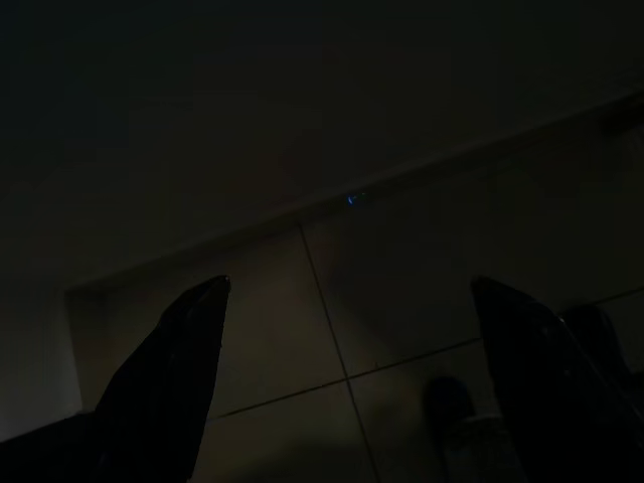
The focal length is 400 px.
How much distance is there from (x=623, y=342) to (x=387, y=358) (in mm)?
337

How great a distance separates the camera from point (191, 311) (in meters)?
0.085

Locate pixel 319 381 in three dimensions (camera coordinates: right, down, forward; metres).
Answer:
(-0.003, 0.219, 0.638)

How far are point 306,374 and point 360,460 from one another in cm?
15.1

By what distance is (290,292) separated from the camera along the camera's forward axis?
670 millimetres

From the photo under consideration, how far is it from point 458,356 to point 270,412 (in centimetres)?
30.8

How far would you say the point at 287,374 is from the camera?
0.648 metres

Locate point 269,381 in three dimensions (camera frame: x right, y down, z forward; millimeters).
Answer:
(-84, 224, 650)

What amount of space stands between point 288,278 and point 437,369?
27.6 cm

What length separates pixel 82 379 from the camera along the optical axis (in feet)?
2.078

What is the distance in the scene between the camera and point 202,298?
9.2cm

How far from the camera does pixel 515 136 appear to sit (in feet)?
2.015

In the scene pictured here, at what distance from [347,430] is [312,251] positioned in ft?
0.939

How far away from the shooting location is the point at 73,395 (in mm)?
610

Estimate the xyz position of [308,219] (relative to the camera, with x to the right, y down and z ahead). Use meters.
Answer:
(-0.022, -0.039, 0.680)

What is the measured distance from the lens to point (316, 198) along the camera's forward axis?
0.618m

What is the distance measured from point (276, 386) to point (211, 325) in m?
0.592

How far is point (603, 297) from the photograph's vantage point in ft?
1.928
